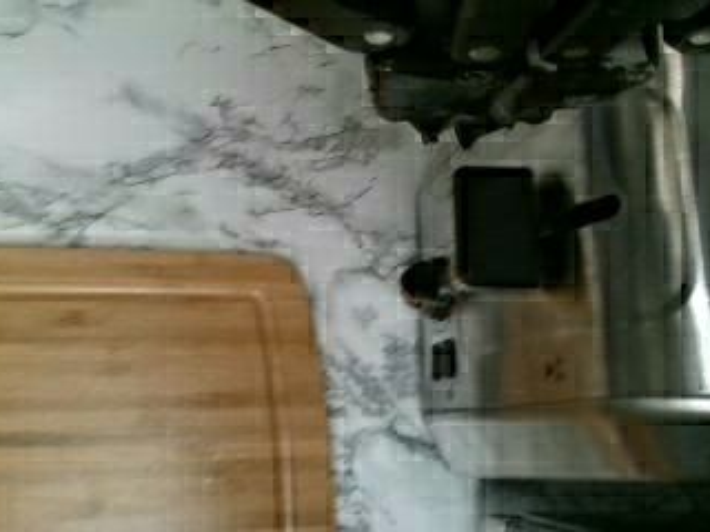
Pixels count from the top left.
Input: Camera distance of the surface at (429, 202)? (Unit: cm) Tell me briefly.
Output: Roughly 34.4 cm.
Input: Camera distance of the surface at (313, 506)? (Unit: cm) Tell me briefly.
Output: Roughly 30.8 cm.
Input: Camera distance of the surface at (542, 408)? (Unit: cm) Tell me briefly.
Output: Roughly 22.0 cm.
